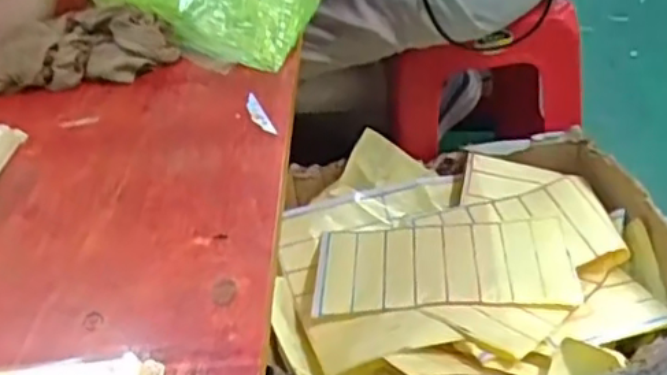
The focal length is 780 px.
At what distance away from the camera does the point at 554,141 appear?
1120 mm

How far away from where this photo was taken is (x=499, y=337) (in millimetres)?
903

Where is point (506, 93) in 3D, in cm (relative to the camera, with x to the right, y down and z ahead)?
(30.2, -16.4, 135.3)

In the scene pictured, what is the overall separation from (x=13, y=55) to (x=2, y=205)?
15.7 cm

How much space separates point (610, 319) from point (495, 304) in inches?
5.61

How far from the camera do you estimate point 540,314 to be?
0.934 metres

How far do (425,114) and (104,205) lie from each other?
75.7 cm

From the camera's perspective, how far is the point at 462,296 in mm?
949

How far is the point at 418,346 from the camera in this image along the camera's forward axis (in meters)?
0.901

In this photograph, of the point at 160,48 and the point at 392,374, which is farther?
the point at 392,374

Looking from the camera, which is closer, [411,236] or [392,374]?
[392,374]

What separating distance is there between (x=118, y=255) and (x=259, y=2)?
0.836ft

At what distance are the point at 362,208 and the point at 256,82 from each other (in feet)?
1.796

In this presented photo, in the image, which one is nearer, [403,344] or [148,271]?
[148,271]

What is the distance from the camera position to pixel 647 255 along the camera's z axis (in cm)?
101.8

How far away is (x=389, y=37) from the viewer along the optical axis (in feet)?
3.276

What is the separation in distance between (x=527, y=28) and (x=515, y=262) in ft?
1.064

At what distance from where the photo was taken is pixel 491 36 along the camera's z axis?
3.432ft

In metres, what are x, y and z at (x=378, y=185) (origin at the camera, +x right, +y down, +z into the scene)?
(0.066, -0.003, 1.120)

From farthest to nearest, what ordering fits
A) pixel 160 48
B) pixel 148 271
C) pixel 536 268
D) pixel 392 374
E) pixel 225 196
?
pixel 536 268 → pixel 392 374 → pixel 160 48 → pixel 225 196 → pixel 148 271

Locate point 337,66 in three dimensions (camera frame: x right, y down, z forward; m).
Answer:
(0.006, -0.166, 1.069)

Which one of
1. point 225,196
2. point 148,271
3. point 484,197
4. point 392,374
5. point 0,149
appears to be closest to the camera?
point 148,271

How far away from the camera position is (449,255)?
3.317ft
